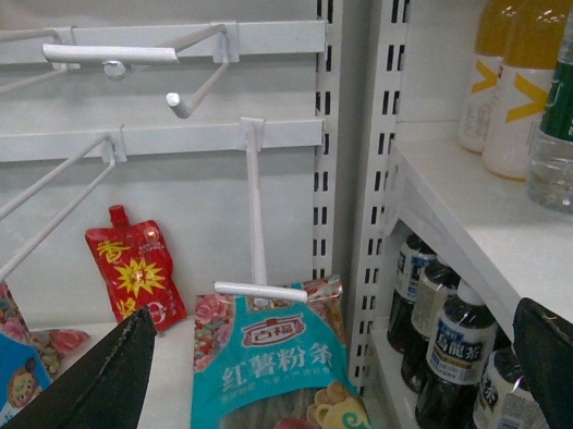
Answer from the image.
Q1. Say the depth of point x=548, y=344.
1: 9in
2: 2in
3: 3in
4: 5in
A1. 3: 3in

Q2. Depth to point x=185, y=380, please.
1: 34in
2: 12in
3: 7in
4: 20in
A2. 4: 20in

Q3. Given point x=503, y=101 and point x=470, y=252, return the one farther from the camera.
1: point x=503, y=101
2: point x=470, y=252
A3. 1: point x=503, y=101

Q4. Taking depth into account, what's the distance between point x=503, y=101 and point x=108, y=419?
1: 16in
2: 25in
3: 40in
A4. 1: 16in

Q5. Is point x=108, y=419 at a shallower depth than point x=219, y=174?
1: Yes
2: No
A5. 1: Yes

